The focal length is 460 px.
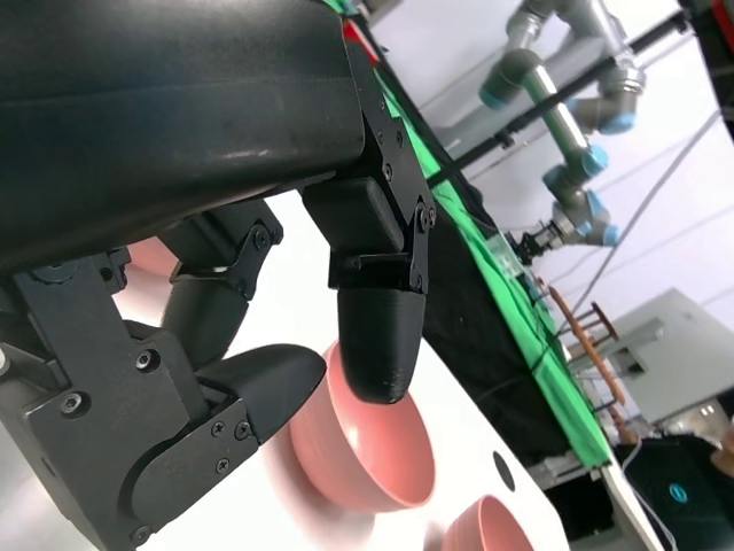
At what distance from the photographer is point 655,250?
2092mm

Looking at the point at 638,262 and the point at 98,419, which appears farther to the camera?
the point at 638,262

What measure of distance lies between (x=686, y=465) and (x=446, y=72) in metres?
1.555

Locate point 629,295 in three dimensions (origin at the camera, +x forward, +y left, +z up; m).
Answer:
(2.176, -1.232, -0.098)

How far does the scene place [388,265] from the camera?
12.2cm

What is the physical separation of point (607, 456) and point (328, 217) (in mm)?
1204

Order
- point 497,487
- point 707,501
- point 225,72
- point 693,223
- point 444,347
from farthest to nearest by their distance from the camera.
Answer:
1. point 693,223
2. point 707,501
3. point 444,347
4. point 497,487
5. point 225,72

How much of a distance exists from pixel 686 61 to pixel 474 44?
2.813 feet

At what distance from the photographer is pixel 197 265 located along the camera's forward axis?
0.450ft

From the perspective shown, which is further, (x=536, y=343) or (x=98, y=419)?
(x=536, y=343)

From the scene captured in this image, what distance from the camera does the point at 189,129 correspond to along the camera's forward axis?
0.204 ft

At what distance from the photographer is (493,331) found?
39.20 inches

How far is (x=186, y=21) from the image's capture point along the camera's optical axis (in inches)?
2.42

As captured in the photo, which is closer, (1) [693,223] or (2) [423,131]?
(2) [423,131]

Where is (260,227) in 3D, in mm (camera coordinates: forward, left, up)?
(146, 36, 15)

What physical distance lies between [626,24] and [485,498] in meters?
1.923

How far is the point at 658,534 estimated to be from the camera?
127.5 cm

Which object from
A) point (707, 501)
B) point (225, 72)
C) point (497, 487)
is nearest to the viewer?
point (225, 72)

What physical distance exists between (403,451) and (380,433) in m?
0.023

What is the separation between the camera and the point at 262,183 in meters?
0.076

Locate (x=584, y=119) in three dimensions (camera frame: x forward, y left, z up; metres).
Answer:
(1.663, -0.777, 0.573)

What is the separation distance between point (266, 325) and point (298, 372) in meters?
0.236

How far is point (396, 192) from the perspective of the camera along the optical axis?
0.122 meters
